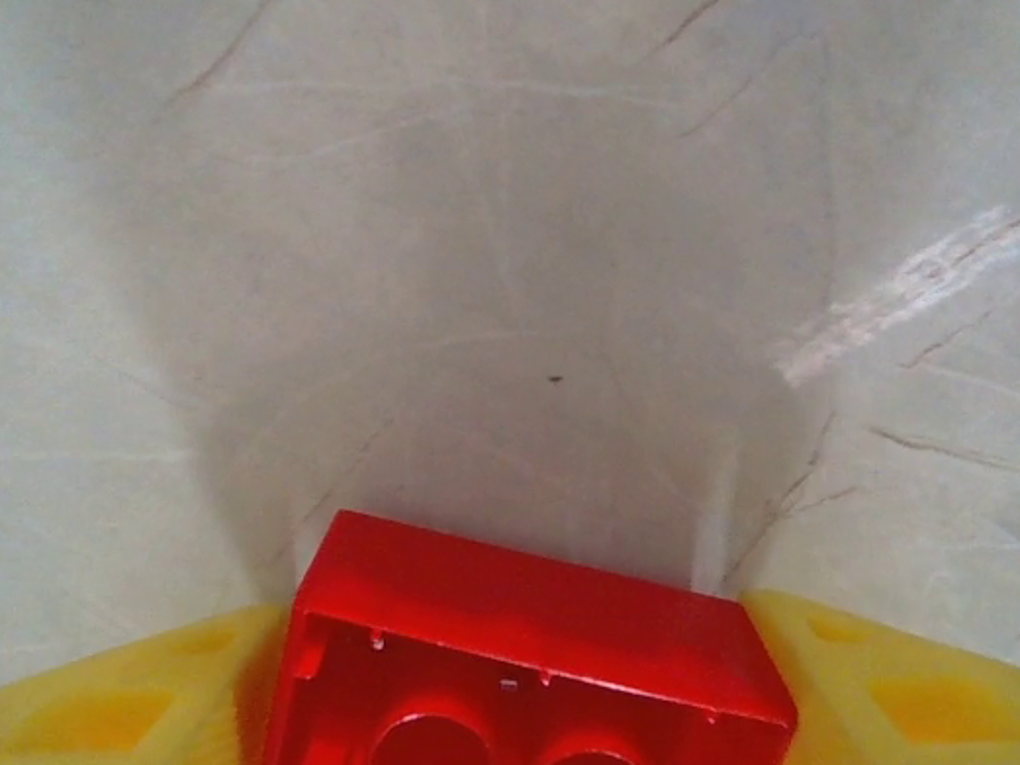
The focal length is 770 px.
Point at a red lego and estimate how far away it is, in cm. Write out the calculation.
Position in the image: (464, 675)
Opposite edges: (282, 660), (781, 757)
Apparent size = √((781 - 282)² + (757 - 660)²) = 508 px
True size ≈ 5.0 cm
Distance = focal length · true size / apparent size = 770 · 5.0 / 508 = 7.6 cm
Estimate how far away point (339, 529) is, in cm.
8.6
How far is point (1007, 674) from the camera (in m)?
0.069
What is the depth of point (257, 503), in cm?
9.1
